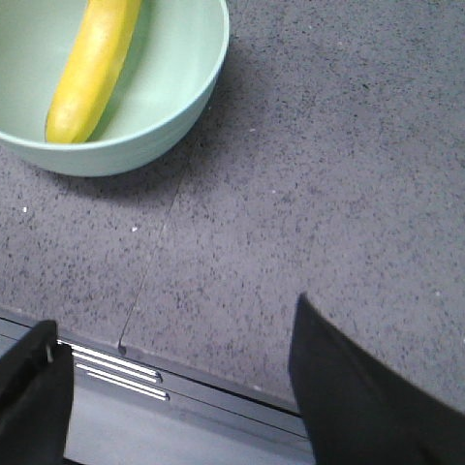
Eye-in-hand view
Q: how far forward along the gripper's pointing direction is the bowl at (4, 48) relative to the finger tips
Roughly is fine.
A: 29cm
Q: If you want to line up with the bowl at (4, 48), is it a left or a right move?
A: left
